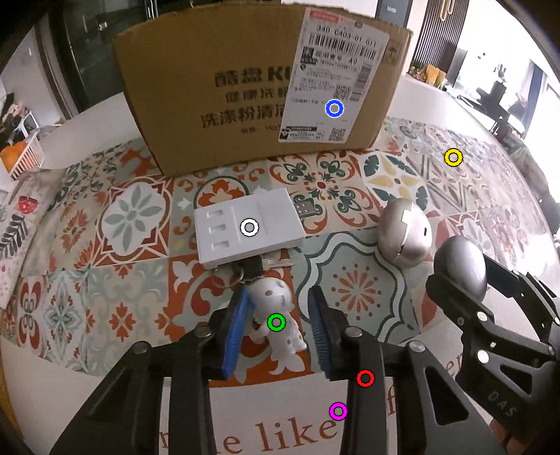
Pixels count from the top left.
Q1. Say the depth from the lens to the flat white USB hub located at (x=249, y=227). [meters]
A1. 0.150

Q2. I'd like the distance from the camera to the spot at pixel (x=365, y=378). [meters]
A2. 0.052

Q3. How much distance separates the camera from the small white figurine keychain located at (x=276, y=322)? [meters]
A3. 0.116

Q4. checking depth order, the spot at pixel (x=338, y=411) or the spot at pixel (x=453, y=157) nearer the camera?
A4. spot at pixel (x=338, y=411)

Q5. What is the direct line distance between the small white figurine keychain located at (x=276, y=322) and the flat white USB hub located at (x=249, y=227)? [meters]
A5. 0.067

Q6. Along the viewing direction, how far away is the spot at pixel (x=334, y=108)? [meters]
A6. 0.160

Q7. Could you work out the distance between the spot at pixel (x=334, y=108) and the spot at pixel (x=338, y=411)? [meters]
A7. 0.239

